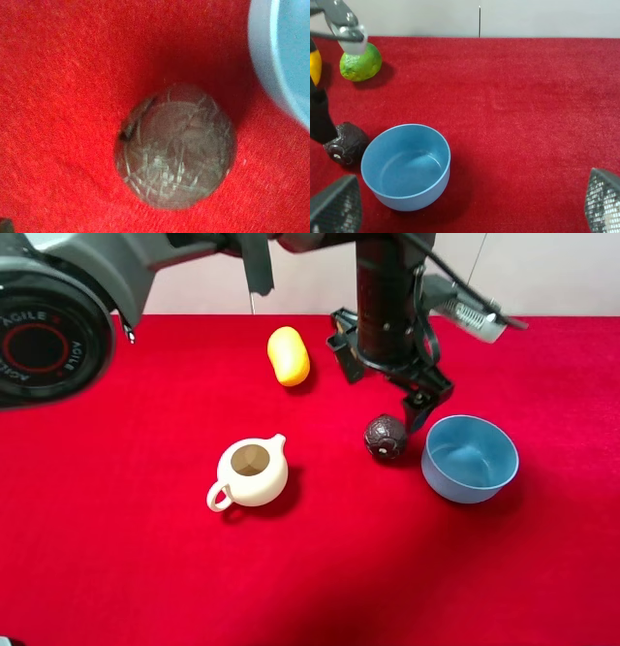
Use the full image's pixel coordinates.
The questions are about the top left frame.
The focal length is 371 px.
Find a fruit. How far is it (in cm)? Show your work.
Location: (173, 147)
Edge pixels: (129, 186), (221, 110)
Size in pixels = √((221 − 129)² + (186 − 110)²) = 119 px
Physical size ≈ 5.3 cm
Distance = focal length × physical size ÷ size in pixels = 371 × 5.3 ÷ 119 = 16.5 cm
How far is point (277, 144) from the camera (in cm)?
21.4
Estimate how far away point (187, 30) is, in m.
0.190
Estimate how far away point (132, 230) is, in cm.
22.6
